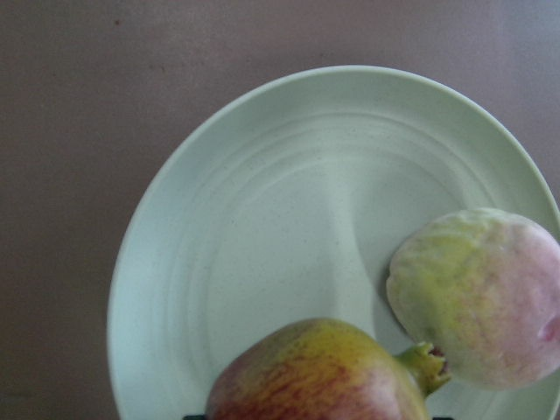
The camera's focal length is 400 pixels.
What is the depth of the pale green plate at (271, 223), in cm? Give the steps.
Actual size: about 20.5 cm
Edge pixels: (113, 284), (528, 157)
Size in the image = sqrt((528 - 113)^2 + (284 - 157)^2) = 434 px
Distance = focal length * actual size / size in the image = 400 * 20.5 / 434 = 18.9 cm
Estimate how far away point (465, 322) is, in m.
0.154
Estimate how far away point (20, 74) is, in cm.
17.6
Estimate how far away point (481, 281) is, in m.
0.154
